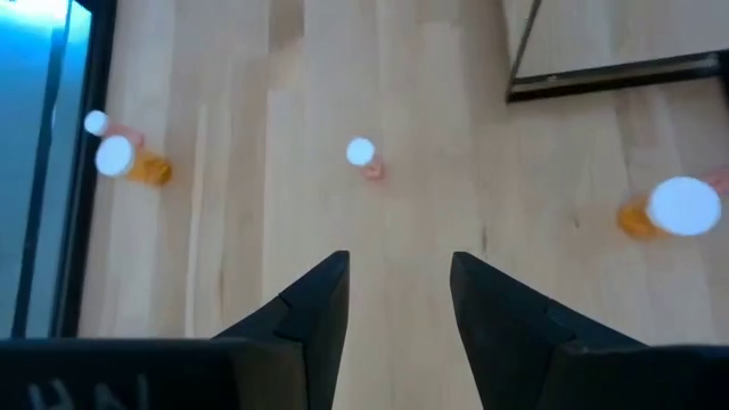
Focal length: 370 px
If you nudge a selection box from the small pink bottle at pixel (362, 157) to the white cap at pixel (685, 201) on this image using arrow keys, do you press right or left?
right
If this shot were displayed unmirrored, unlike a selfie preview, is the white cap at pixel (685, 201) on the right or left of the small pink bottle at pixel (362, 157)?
right
